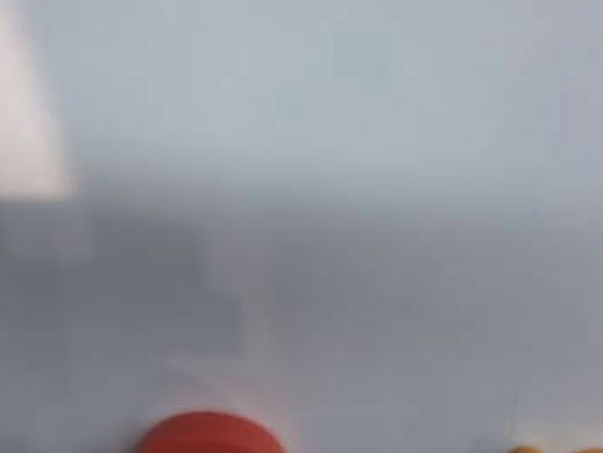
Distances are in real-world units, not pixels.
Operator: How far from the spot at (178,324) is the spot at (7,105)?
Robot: 3.5 centimetres
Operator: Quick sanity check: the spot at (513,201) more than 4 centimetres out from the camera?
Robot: Yes
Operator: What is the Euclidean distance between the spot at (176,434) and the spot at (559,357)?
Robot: 5.2 centimetres
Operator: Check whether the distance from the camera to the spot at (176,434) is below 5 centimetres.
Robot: No
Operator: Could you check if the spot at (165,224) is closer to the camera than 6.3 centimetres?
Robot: No
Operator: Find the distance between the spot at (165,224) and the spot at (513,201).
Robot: 4.3 centimetres
